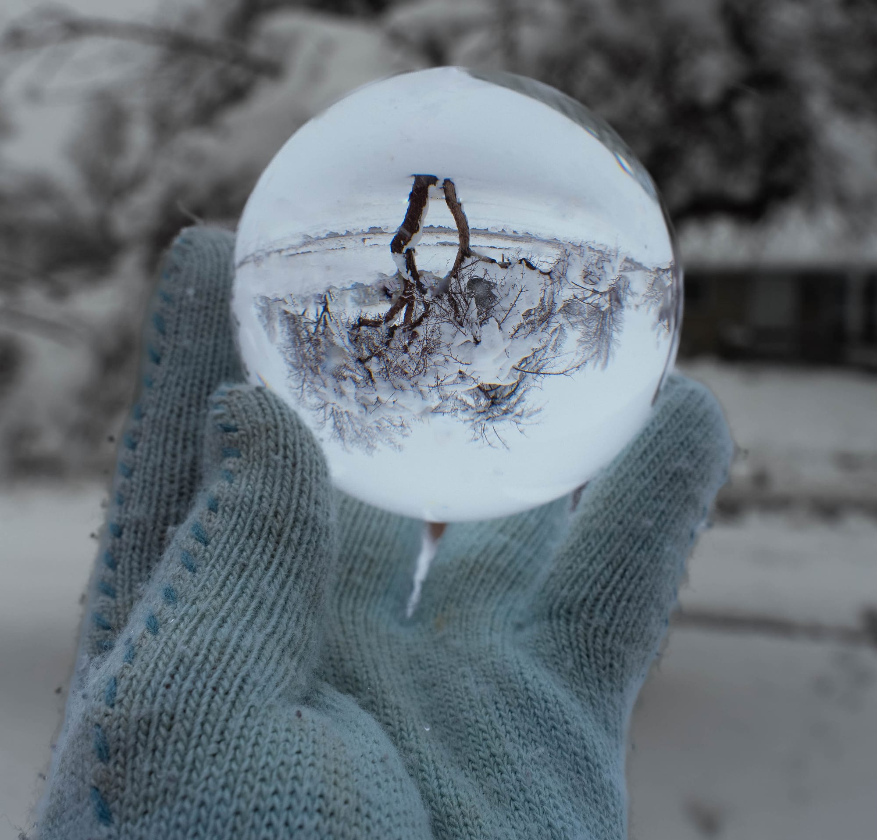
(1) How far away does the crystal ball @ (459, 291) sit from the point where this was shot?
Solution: Close to 20 cm.
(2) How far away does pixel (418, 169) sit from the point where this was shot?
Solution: Close to 20 cm.
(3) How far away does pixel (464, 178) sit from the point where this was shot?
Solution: Close to 20 cm.
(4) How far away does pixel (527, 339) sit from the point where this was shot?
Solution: Close to 20 cm.
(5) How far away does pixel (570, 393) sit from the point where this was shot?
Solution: Close to 21 cm.
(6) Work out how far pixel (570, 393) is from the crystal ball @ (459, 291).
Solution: About 3 cm, straight-line.
